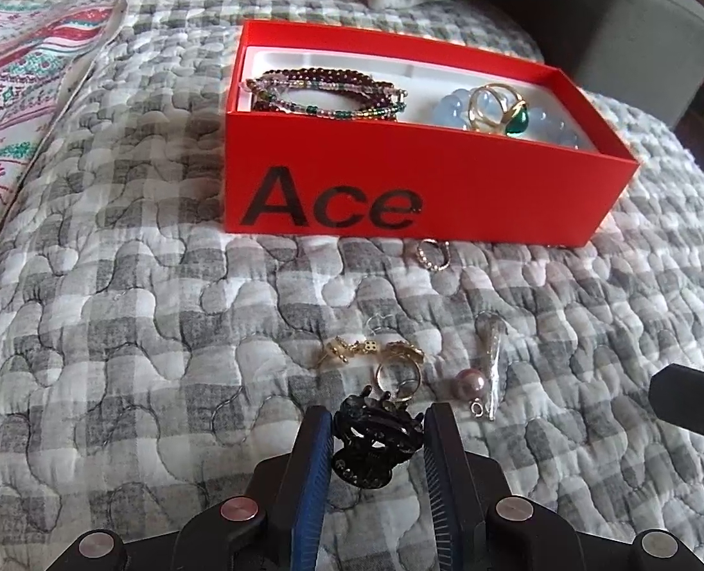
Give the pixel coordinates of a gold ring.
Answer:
(397, 373)

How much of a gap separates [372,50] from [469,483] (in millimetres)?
210

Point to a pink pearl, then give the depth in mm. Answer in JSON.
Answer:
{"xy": [465, 386], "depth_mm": 158}

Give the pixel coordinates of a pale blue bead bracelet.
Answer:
[548, 118]

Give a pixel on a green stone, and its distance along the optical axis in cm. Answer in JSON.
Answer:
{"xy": [500, 111], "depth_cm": 20.5}

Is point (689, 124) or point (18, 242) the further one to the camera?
point (689, 124)

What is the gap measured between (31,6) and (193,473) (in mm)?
588

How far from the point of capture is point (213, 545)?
0.068m

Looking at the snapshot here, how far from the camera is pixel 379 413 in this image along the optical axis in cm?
12.0

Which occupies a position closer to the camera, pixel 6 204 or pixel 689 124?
pixel 6 204

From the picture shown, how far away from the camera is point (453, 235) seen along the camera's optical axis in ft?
0.688

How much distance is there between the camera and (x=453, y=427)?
104 mm

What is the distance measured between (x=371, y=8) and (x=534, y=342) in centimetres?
39.0

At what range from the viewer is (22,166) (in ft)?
0.789

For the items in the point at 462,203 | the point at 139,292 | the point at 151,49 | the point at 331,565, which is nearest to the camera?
the point at 331,565

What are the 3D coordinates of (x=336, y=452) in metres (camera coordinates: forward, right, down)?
(0.124, -0.005, 0.045)

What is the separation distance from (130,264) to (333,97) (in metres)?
0.113

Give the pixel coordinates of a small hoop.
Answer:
(436, 252)

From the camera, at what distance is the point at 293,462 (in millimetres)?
92

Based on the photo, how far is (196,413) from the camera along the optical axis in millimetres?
138

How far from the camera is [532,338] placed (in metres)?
0.185

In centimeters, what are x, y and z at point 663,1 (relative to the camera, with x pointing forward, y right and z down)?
(33.4, 30.4, -28.7)

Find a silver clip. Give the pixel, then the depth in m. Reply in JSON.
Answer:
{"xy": [494, 364], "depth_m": 0.171}
